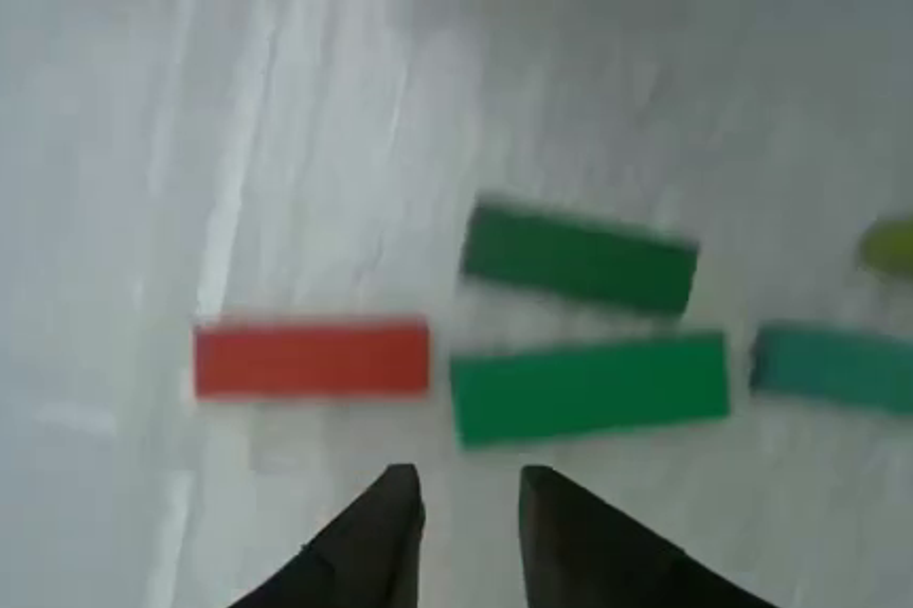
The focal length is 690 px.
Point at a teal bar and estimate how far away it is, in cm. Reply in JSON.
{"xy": [871, 371], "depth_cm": 23.1}
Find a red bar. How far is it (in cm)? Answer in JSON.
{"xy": [314, 359], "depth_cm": 22.5}
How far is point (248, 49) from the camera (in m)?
0.235
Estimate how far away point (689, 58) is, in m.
0.239
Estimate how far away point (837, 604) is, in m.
0.249
